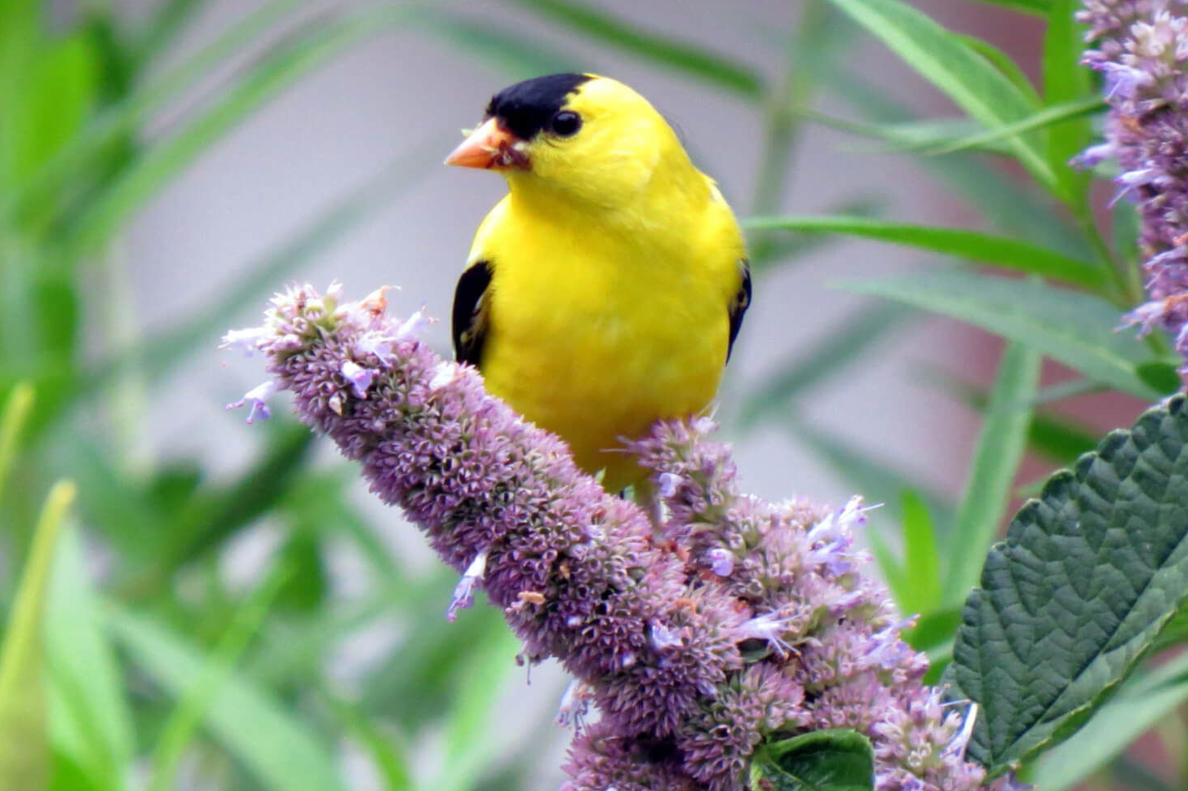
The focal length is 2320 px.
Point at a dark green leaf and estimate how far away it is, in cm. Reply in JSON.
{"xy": [944, 245], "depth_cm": 31.9}
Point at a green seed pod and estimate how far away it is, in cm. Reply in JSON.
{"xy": [0, 768], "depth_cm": 40.3}
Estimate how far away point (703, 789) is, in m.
0.25
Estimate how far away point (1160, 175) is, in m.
0.25
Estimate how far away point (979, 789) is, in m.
0.24
